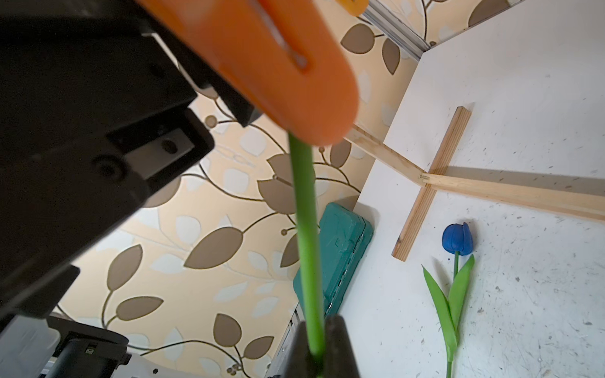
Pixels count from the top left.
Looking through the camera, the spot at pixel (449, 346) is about 305 millimetres away.
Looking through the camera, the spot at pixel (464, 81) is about 474 millimetres away.
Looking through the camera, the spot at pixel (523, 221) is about 289 millimetres away.
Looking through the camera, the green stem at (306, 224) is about 64 millimetres away.
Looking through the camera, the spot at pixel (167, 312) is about 666 millimetres away.
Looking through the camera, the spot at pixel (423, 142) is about 517 millimetres away.
